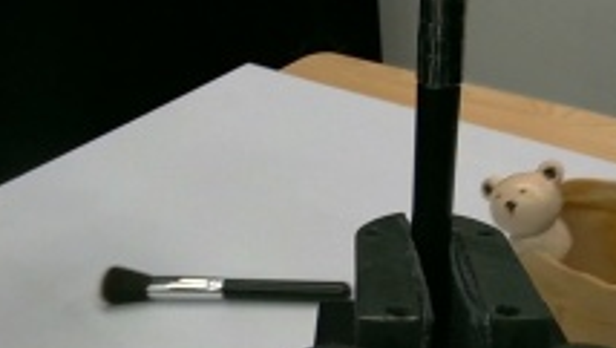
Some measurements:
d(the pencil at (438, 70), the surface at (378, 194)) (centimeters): 33.7
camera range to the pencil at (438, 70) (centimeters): 9.1
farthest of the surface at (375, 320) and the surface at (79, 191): surface at (79, 191)
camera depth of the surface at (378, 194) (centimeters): 42.5
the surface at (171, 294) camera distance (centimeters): 36.4
